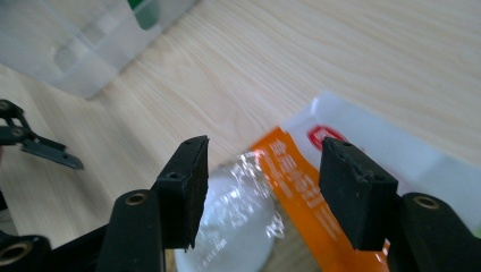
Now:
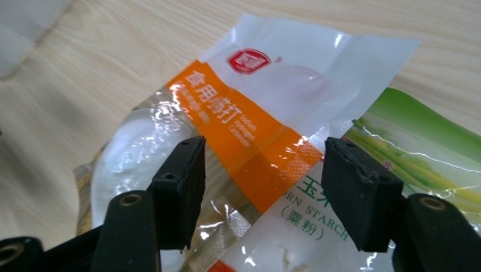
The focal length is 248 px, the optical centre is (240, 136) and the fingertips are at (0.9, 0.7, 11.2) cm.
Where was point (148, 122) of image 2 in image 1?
[232, 182]
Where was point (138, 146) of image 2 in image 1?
[222, 205]
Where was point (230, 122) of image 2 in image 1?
[316, 207]
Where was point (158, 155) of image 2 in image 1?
[239, 216]
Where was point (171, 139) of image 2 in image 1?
[253, 204]
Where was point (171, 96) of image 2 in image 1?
[255, 161]
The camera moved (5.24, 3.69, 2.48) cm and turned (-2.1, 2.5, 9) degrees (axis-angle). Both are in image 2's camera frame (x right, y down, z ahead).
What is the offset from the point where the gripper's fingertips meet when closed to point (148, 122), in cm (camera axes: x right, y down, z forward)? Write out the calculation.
In image 1: (232, 182)
Lens distortion: small
Corrected for the turn = (232, 182) rotated by (2.1, -2.5, -9) degrees = (228, 174)
Disparity in x = 228 − 148 = 80 px
Pixels from centre = 228 − 240 = -12 px
Depth = (focal length × move right − pixels from centre × move ahead) ÷ disparity = (248 × 5.24 − (-12) × 2.48) ÷ 80 = (1299.52 − (-29.76)) ÷ 80 = 1329.28 ÷ 80 = 16.6 cm
Right of the camera = (x − centre x) × depth ÷ focal length = (148 − 240) × 16.6 ÷ 248 = -6.2 cm
Down from the camera = (y − centre y) × depth ÷ focal length = (122 − 136) × 16.6 ÷ 248 = -0.9 cm
Offset = (right, down, depth) − fingertips = (-6.2, -0.9, 16.6) − (0.9, 0.7, 11.2) = (-7.1, -1.6, 5.4) cm
Between the fingers? no
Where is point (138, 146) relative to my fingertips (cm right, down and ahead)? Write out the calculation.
In image 1: (222, 205)
Lens distortion: small
Corrected for the turn = (222, 205) rotated by (2.1, -2.5, -9) degrees = (222, 198)
Disparity in x = 222 − 138 = 84 px
Pixels from centre = 222 − 240 = -18 px
Depth = (focal length × move right − pixels from centre × move ahead) ÷ disparity = (248 × 5.24 − (-18) × 2.48) ÷ 84 = (1299.52 − (-44.64)) ÷ 84 = 1344.16 ÷ 84 = 16.0 cm
Right of the camera = (x − centre x) × depth ÷ focal length = (138 − 240) × 16.0 ÷ 248 = -6.6 cm
Down from the camera = (y − centre y) × depth ÷ focal length = (146 − 136) × 16.0 ÷ 248 = 0.6 cm
Offset = (right, down, depth) − fingertips = (-6.6, 0.6, 16.0) − (0.9, 0.7, 11.2) = (-7.5, -0.1, 4.8) cm
Between the fingers? no
